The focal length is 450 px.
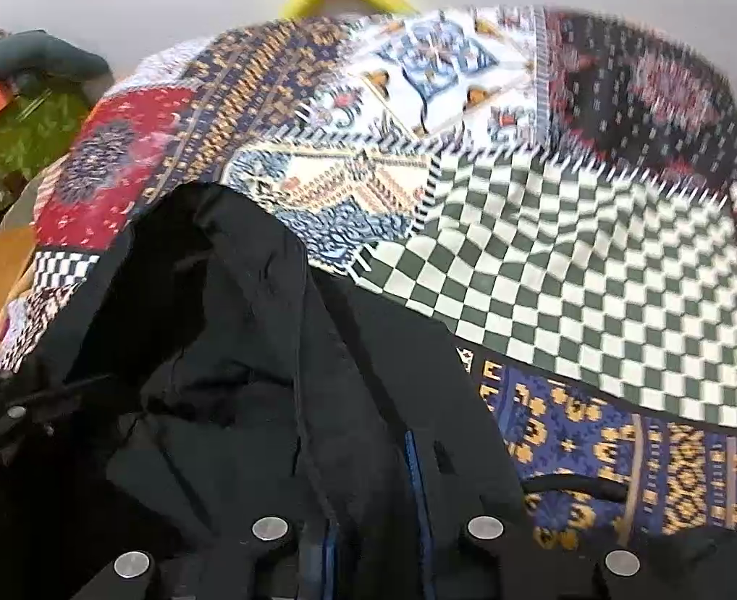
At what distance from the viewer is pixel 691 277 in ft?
0.837

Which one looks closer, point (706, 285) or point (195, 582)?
point (195, 582)

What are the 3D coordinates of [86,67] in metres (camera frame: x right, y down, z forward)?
(-0.931, -0.794, 1.120)

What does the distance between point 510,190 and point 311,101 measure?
0.201 meters

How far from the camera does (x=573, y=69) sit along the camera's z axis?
346 mm

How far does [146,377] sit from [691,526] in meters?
0.275

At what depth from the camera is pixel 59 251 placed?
1.225ft

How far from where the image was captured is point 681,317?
24.2 cm

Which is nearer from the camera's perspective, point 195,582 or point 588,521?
point 195,582

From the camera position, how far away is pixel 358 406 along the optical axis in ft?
0.388

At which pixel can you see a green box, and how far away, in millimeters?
[21, 144], 1027 millimeters

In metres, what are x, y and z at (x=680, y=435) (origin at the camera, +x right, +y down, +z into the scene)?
(0.176, 0.072, 0.198)

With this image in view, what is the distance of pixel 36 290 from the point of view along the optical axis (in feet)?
1.245

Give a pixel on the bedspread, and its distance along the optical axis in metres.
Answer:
(585, 259), 0.274 metres

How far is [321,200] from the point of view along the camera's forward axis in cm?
34.2

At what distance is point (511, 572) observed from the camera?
0.060m

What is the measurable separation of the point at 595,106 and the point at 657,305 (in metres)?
0.193

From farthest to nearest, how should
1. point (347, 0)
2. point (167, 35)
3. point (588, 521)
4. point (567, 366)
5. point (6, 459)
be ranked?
point (167, 35), point (347, 0), point (567, 366), point (588, 521), point (6, 459)

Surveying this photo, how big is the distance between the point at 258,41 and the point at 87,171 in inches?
9.77
